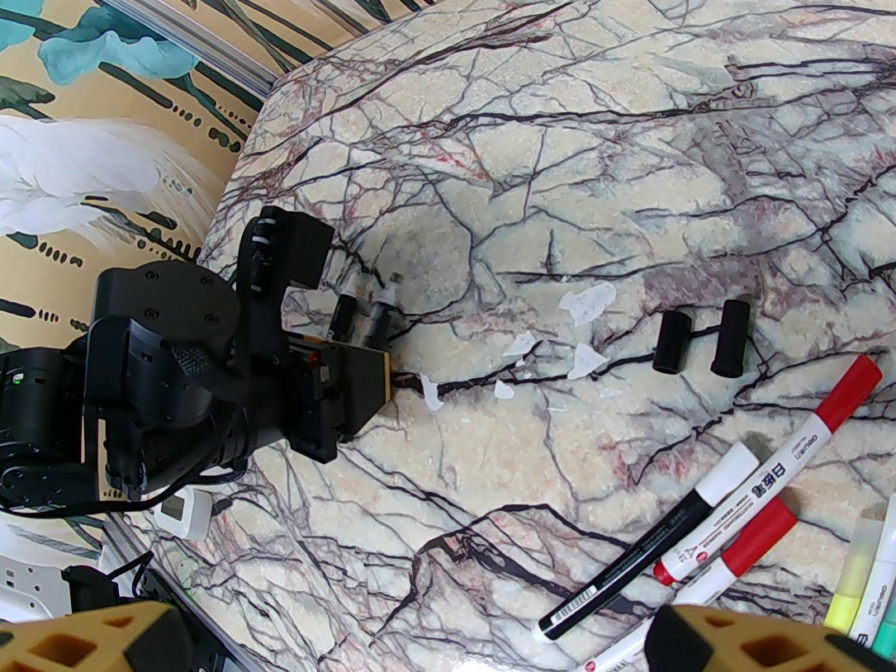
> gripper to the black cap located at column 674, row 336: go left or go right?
right
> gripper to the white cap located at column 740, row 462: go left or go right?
right
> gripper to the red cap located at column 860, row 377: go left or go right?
right
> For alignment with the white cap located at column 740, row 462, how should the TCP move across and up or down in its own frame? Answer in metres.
right: 0.143 m / down: 0.068 m
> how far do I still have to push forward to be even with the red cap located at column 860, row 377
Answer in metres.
about 0.099 m
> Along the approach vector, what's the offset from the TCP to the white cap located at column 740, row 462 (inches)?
about 4.3 in
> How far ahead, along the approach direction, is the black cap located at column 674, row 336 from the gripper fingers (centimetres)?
about 17.6 cm
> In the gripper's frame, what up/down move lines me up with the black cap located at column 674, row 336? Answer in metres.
down: 0.038 m
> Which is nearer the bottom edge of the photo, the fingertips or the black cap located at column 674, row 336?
the fingertips
